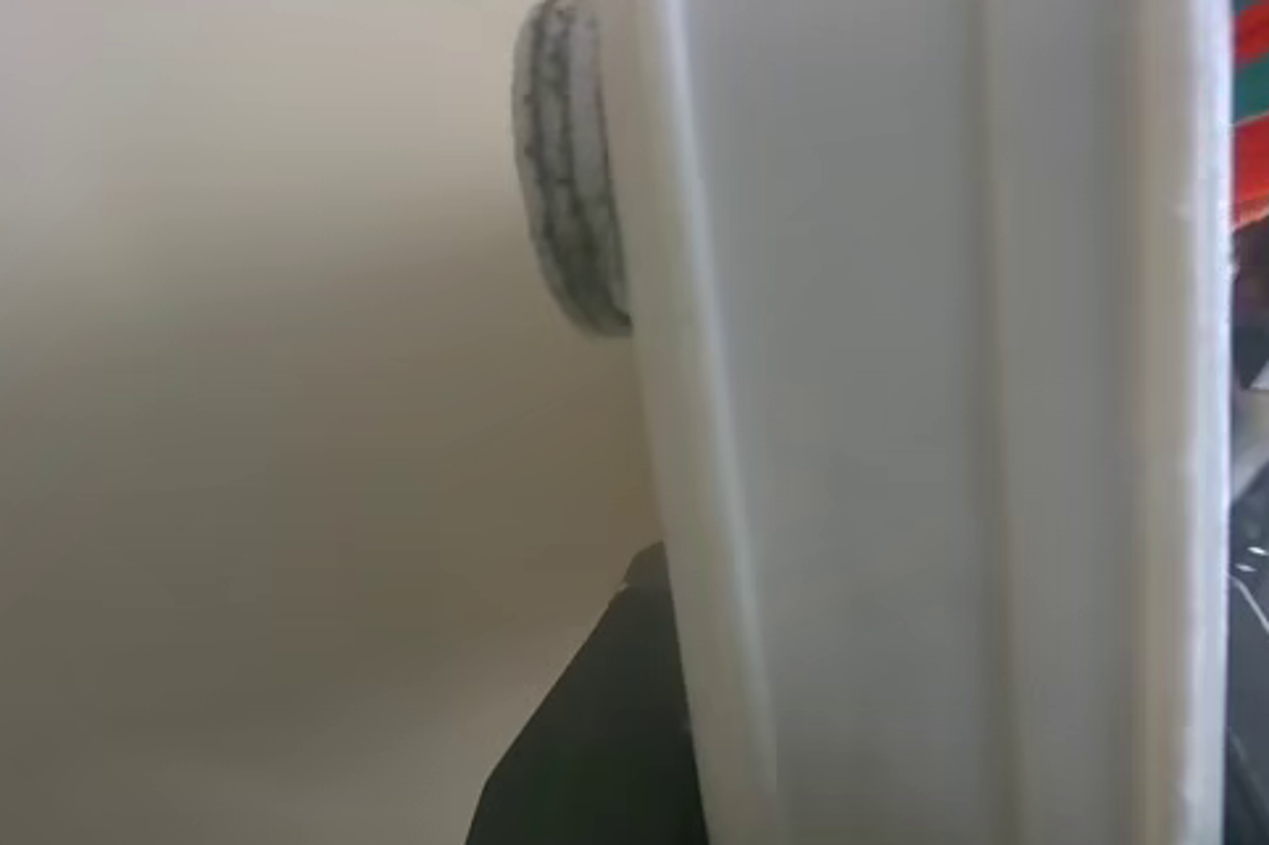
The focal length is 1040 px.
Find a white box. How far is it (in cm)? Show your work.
Position in the image: (949, 501)
Edges: (654, 473), (1225, 473)
Size in pixels = 1225 - 654 = 571 px
Real size ≈ 3.1 cm
Distance = focal length * real size / size in pixels = 1040 * 3.1 / 571 = 5.6 cm
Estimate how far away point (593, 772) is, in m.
0.062
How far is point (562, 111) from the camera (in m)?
0.062
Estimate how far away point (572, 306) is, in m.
0.066
